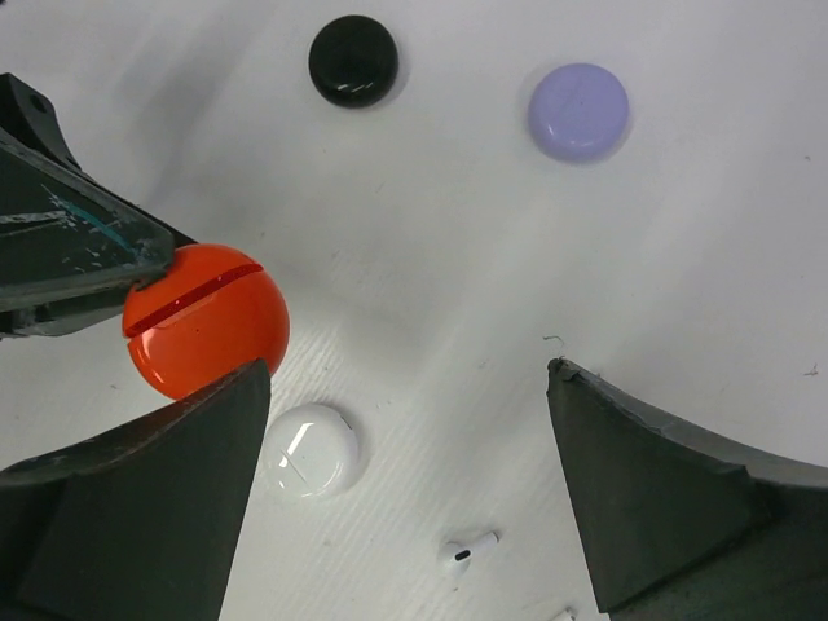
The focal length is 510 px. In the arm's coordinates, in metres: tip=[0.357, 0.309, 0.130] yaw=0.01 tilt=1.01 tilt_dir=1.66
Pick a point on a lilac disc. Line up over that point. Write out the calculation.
Lilac disc: pixel (578, 106)
Going straight down, the gripper lands at: (435, 370)
Offset right in the image ≈ 0.073 m
Offset up in the image ≈ 0.129 m
Image right, in the arm's axes = (cos(yaw), sin(yaw)) = (cos(0.01), sin(0.01)) = (1.000, 0.010)
Image up, in the arm's axes = (-sin(yaw), cos(yaw)) = (-0.010, 1.000)
Move = offset right × image right + offset up × image up = 0.073 × (1.000, 0.010) + 0.129 × (-0.010, 1.000) = (0.072, 0.130) m
Target = tip + move = (0.357, 0.309) + (0.072, 0.130) = (0.429, 0.439) m
Length of the move = √(0.072² + 0.130²) = 0.149 m
Lined up before the move (within 0.02 m)? 0.149 ≥ 0.02, so no
